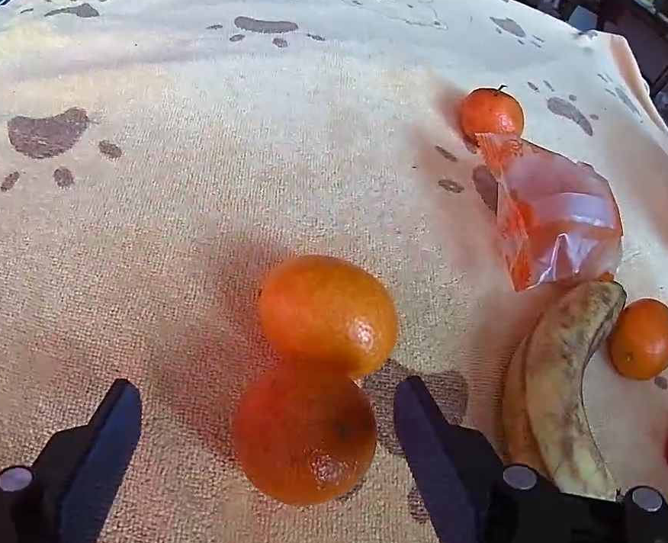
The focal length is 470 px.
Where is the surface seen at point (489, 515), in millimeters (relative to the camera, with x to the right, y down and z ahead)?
(29, 43, 72)

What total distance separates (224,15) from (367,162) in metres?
0.160

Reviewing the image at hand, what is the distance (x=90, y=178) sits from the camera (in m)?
0.177

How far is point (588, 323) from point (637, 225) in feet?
0.522

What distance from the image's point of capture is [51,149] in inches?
7.10

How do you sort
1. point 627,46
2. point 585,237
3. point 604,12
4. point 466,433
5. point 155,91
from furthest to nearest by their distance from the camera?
point 604,12, point 627,46, point 155,91, point 585,237, point 466,433

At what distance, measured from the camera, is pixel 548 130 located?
0.303 m

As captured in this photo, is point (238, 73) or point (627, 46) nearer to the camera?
point (238, 73)

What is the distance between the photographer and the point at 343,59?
0.871 feet

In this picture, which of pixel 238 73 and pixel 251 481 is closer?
pixel 251 481

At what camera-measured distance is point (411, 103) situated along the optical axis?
0.877ft

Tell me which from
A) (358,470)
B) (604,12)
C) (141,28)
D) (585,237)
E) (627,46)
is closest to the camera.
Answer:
(358,470)

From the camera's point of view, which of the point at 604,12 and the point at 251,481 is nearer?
the point at 251,481

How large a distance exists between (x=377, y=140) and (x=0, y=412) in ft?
0.692

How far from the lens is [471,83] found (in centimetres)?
30.5

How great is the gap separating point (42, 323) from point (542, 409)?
0.567 feet

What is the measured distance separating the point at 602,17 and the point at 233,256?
362.2 cm

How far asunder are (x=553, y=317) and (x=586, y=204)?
54 millimetres

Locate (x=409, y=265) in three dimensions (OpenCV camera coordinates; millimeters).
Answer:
(32, -2, 197)

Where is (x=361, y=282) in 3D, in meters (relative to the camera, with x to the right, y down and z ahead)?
(0.008, 0.003, 0.142)

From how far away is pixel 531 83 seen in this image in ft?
1.113

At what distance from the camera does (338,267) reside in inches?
5.60

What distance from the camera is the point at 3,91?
0.193 metres
